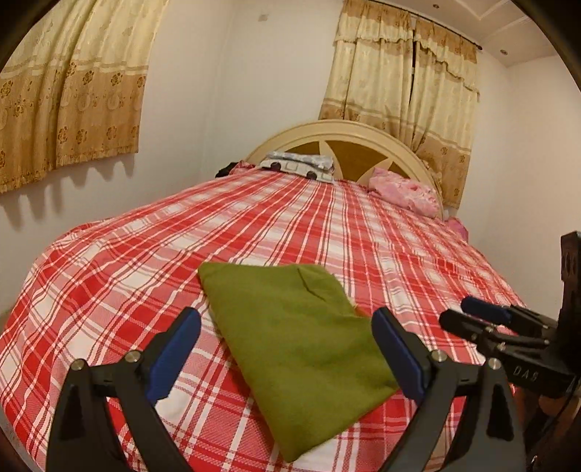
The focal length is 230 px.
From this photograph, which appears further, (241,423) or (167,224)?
(167,224)

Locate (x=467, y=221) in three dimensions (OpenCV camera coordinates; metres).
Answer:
(1.828, -0.178, 1.784)

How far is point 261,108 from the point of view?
1.860 meters

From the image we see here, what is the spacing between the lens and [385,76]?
4.922ft

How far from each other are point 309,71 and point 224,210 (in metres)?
1.772

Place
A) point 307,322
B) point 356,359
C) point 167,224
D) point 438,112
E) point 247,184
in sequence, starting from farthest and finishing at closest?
point 438,112 → point 247,184 → point 167,224 → point 307,322 → point 356,359

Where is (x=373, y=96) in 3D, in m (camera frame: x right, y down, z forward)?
(0.743, -1.253, 1.612)

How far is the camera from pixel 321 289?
0.333 metres

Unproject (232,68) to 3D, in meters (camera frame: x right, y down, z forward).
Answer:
(-0.561, -1.704, 1.738)

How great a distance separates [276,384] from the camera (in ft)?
0.585

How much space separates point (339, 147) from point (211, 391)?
1944mm

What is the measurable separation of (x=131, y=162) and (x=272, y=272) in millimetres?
1478

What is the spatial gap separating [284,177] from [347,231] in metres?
0.853

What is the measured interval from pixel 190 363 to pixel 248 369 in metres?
0.082

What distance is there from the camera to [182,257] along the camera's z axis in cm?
40.5

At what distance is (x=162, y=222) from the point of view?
1.729 ft

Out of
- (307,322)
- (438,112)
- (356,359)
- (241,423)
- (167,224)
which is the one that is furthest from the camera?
(438,112)

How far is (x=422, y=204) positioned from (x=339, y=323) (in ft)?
4.840

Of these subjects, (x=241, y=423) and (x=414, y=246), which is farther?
(x=414, y=246)

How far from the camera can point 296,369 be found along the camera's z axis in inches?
7.82

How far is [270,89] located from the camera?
1777 mm

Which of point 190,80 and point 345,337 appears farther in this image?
point 190,80

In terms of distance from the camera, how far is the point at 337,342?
0.241m
